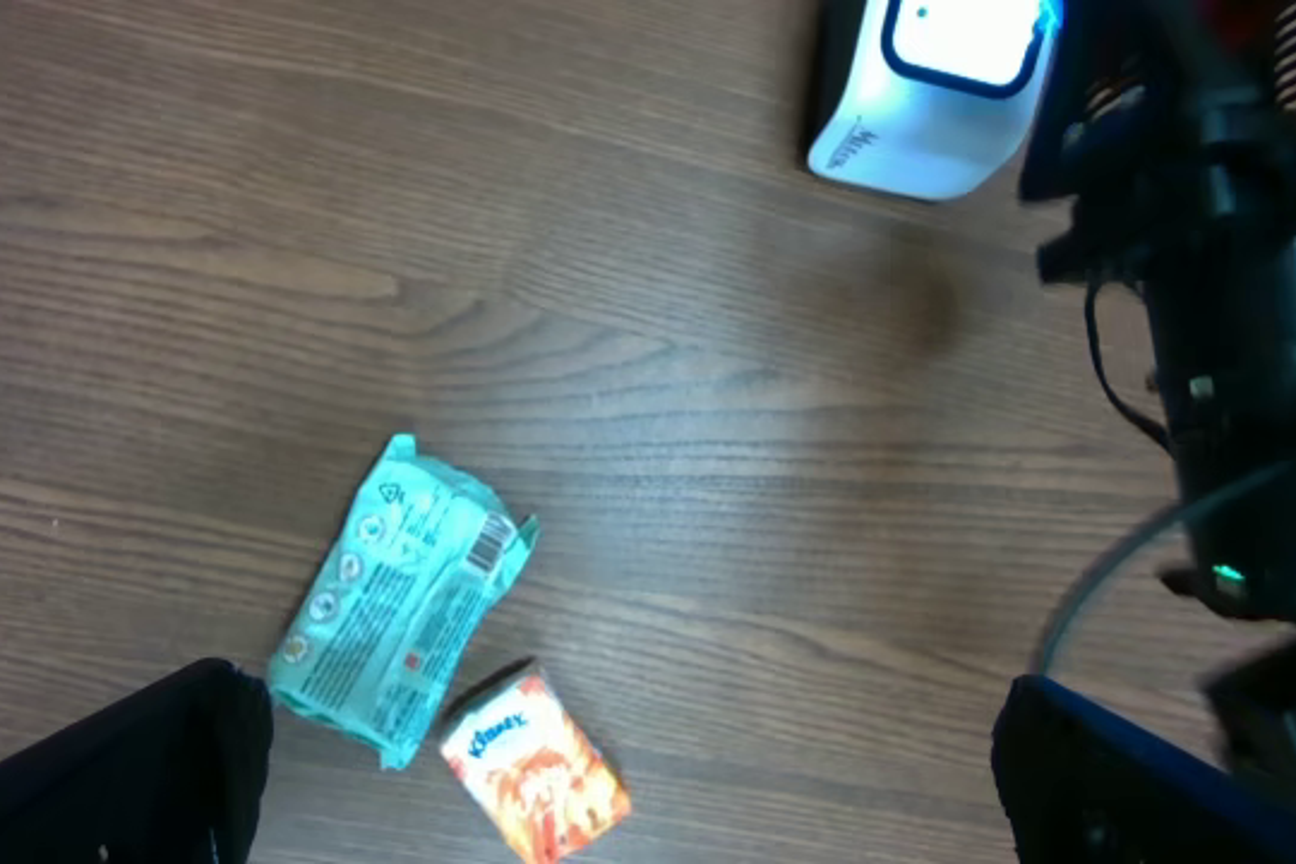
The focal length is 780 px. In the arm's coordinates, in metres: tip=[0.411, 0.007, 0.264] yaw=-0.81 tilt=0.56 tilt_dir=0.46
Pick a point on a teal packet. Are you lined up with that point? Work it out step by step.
Teal packet: at (387, 608)
Where the gripper would land: (516, 553)
Error right in the picture ≈ -0.053 m
Error up in the picture ≈ -0.023 m
Picture right, in the arm's axes = (cos(yaw), sin(yaw)) = (cos(-0.81), sin(-0.81)) = (0.689, -0.724)
Picture up, in the arm's axes = (-sin(yaw), cos(yaw)) = (0.724, 0.689)
Move = error right · picture right + error up · picture up = -0.053 · (0.689, -0.724) + (-0.023) · (0.724, 0.689) = (-0.053, 0.023) m
Goal = tip + move = (0.411, 0.007) + (-0.053, 0.023) = (0.358, 0.030) m
Distance to move = √((-0.053)² + 0.023²) = 0.058 m
Lined up (within 0.02 m)? 0.058 ≥ 0.02, so no
